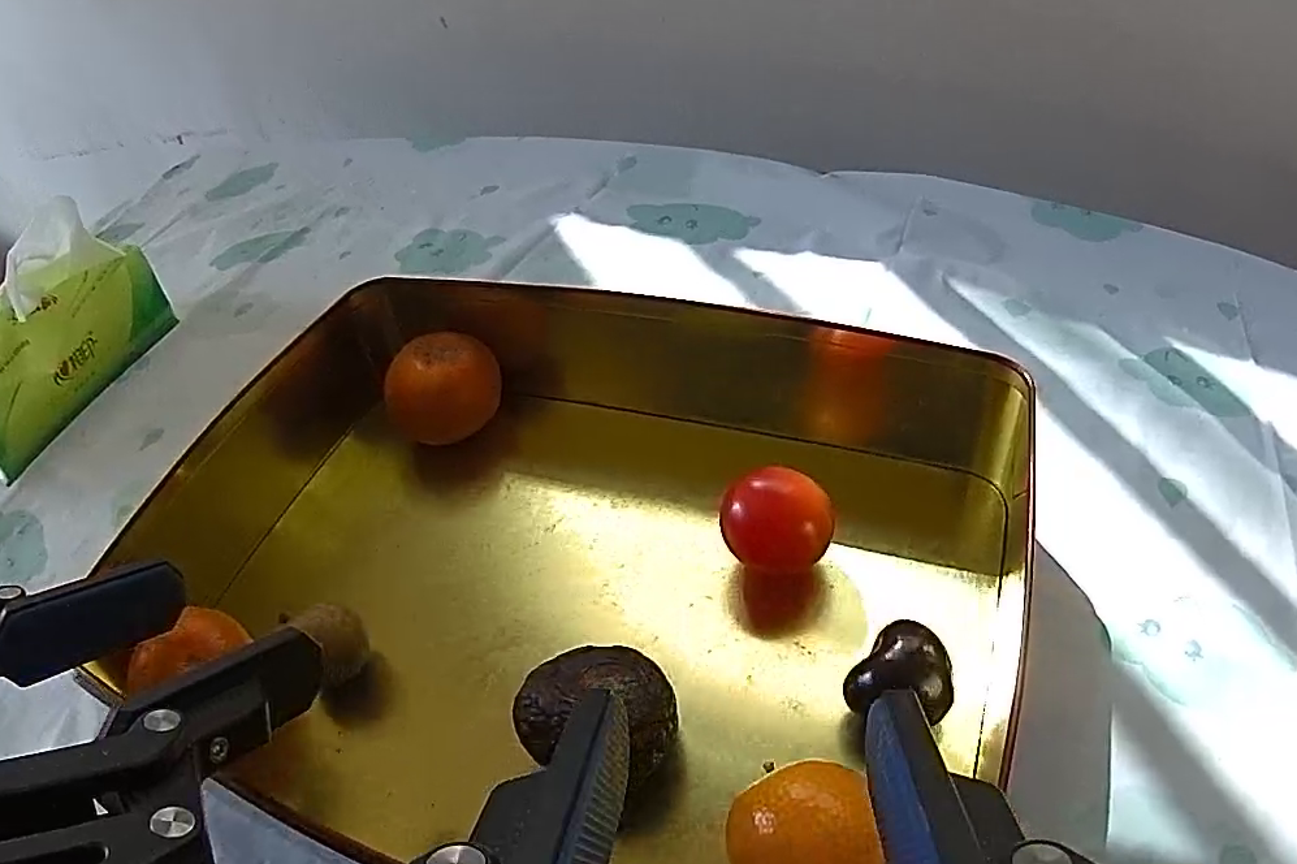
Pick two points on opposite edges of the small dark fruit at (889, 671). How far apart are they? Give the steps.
Real span ≈ 2.5 cm
Opposite edges: (851, 668), (952, 676)
Apparent span = sqrt((952 - 851)^2 + (676 - 668)^2) = 101 px
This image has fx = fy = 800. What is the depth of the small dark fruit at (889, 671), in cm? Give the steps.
Distance = focal length * real span / apparent span = 800 * 2.5 / 101 = 19.8 cm
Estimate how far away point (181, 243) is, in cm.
43.0
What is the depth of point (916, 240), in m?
0.360
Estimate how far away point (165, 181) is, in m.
0.535
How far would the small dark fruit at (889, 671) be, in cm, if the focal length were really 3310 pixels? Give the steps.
Distance = focal length * real span / apparent span = 3310 * 2.5 / 101 = 81.9 cm
